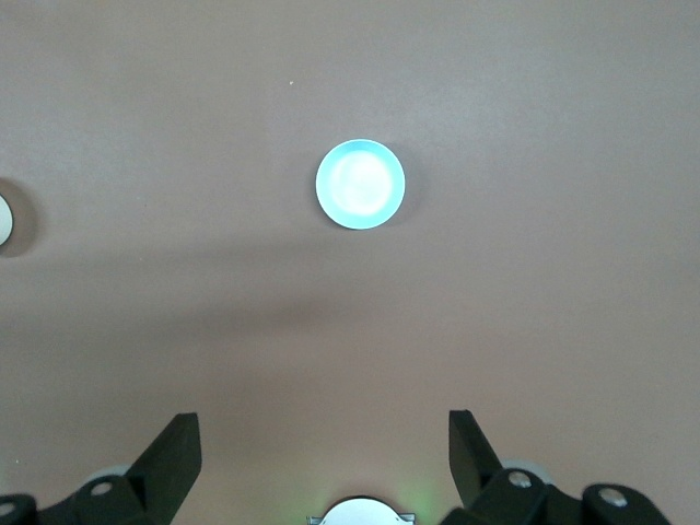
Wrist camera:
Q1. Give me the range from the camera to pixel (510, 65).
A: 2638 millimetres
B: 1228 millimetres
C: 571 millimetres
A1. C

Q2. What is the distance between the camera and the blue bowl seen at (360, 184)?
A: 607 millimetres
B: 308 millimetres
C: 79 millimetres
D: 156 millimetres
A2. A

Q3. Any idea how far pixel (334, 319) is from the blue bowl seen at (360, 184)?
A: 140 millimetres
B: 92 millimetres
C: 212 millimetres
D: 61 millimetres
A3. C

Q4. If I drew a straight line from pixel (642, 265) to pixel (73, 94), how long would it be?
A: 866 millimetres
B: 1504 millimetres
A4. A

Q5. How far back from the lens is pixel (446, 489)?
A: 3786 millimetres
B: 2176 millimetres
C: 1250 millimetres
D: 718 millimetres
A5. D

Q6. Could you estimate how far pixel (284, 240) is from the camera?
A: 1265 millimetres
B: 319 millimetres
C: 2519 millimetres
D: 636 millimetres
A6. D

